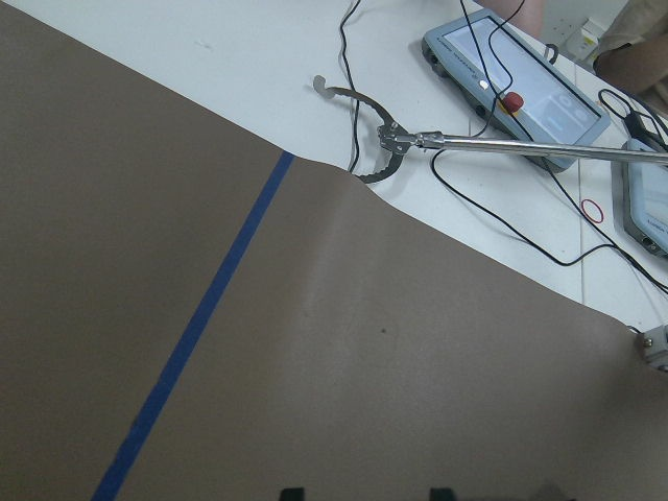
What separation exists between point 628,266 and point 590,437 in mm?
403

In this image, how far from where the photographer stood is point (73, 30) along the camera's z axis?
0.52 metres

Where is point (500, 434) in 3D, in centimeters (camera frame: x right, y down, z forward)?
(11.9, 13.0, 34.8)

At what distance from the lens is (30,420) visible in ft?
0.81

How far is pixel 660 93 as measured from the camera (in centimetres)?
114.7

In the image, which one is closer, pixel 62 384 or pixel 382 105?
pixel 62 384

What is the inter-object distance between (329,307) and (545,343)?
0.20 m

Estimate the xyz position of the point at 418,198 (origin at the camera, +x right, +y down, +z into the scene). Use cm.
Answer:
(10.2, -6.7, 59.6)

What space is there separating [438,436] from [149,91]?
1.103ft

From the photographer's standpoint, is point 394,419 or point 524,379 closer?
point 394,419

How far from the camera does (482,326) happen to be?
39.2cm

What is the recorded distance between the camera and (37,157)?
31.9 cm

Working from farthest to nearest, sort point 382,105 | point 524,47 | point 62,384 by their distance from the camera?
point 524,47 → point 382,105 → point 62,384

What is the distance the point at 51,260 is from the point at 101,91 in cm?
14.6

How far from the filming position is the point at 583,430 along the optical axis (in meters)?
0.38

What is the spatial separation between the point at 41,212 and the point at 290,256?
0.533ft

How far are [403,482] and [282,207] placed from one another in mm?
210

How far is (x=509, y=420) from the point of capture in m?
0.36

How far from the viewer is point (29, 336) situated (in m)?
0.27

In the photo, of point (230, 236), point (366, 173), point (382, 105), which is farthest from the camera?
point (382, 105)

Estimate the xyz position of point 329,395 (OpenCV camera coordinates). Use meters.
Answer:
(-0.003, 0.092, 0.315)

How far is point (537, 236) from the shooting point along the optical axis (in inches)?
25.51

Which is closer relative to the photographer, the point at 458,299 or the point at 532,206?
the point at 458,299
